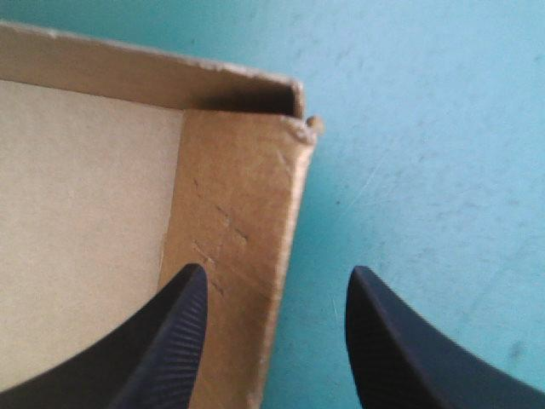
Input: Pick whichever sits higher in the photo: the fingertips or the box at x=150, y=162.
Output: the box at x=150, y=162
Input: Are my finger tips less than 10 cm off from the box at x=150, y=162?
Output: no
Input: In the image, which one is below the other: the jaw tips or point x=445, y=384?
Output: point x=445, y=384
